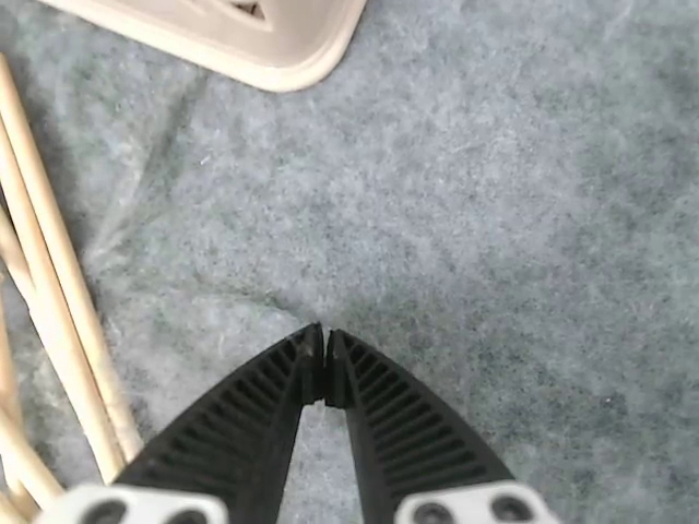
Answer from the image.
- camera to the surface at <374, 227> distance pls
- 13.5 cm
- camera to the surface at <475, 202> distance pls
- 13.3 cm
- camera to the surface at <488, 112> distance pls
- 13.5 cm
- camera to the surface at <153, 423> distance pls
- 13.4 cm
- camera to the surface at <493, 492> distance pls
- 7.7 cm
- camera to the surface at <165, 80> distance pls
- 14.2 cm
